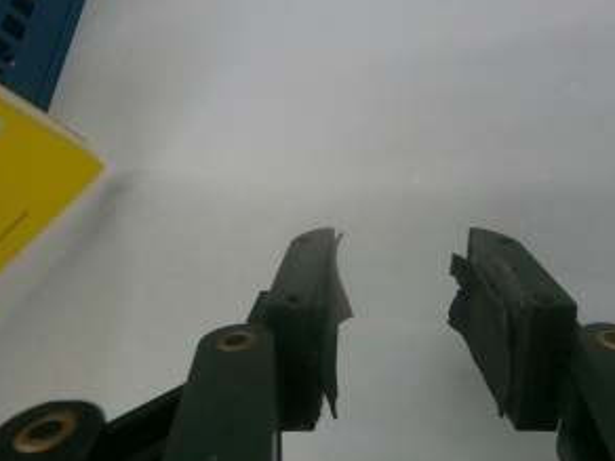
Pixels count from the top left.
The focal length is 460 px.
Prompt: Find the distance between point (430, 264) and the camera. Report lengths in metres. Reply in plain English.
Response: Measured from the camera, point (430, 264) is 0.148 m away.

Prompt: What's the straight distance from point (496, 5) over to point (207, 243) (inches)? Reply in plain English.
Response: A straight line from point (496, 5) to point (207, 243) would be 5.9 in long.

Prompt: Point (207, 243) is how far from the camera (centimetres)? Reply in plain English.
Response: The z-distance from the camera to point (207, 243) is 19.9 cm.

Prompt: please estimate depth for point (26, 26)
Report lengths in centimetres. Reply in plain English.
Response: Point (26, 26) is at a depth of 29.5 cm.

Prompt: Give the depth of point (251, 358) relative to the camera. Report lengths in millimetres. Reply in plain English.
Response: Along the camera's viewing axis, point (251, 358) is 66 mm out.

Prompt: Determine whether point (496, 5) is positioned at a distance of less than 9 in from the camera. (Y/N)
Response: Y

